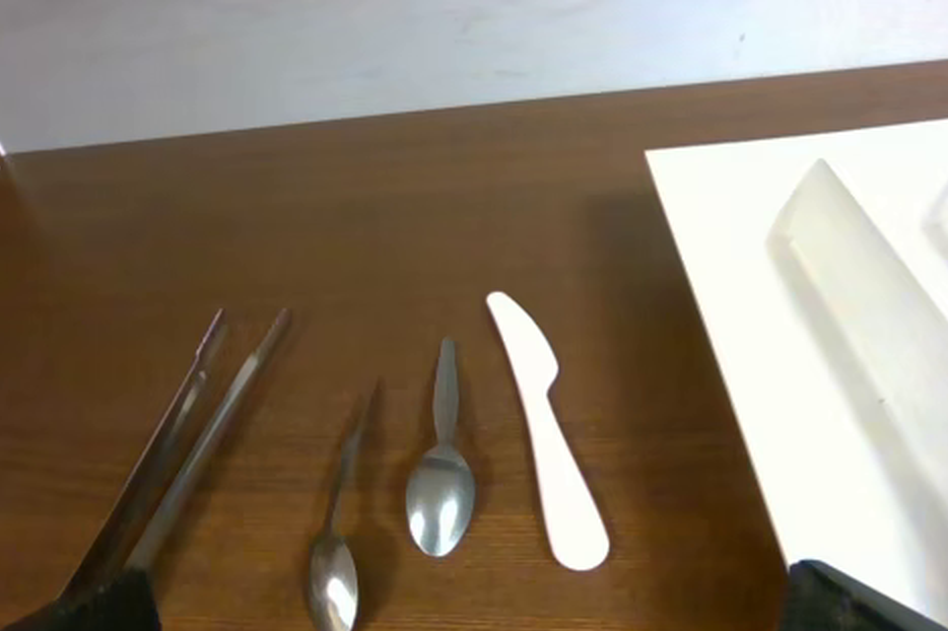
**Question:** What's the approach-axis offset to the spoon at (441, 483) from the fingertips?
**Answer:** 0.152m.

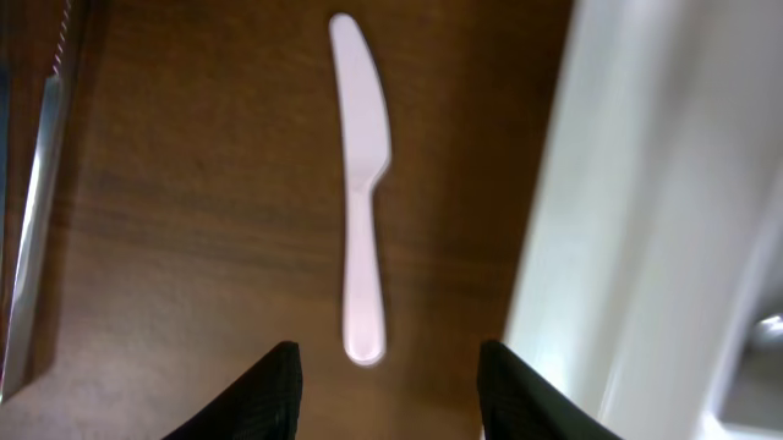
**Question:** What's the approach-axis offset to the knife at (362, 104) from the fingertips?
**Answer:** 0.129m.

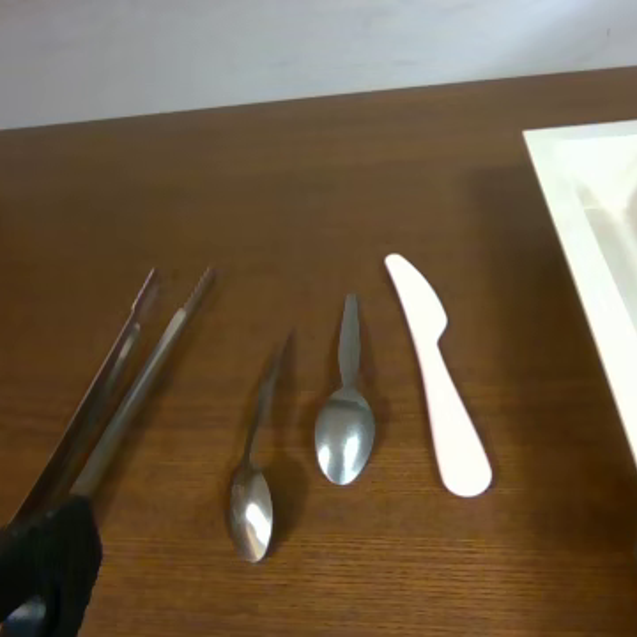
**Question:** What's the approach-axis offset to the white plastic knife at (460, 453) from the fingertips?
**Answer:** 0.140m.

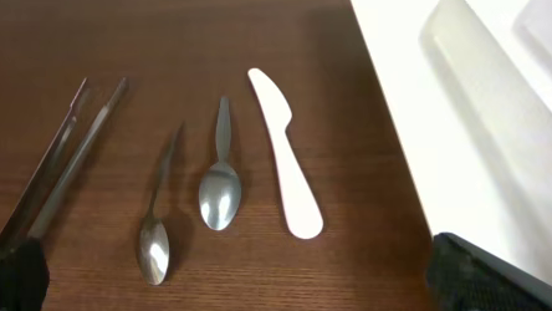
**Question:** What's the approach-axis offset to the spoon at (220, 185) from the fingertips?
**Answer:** 0.152m.

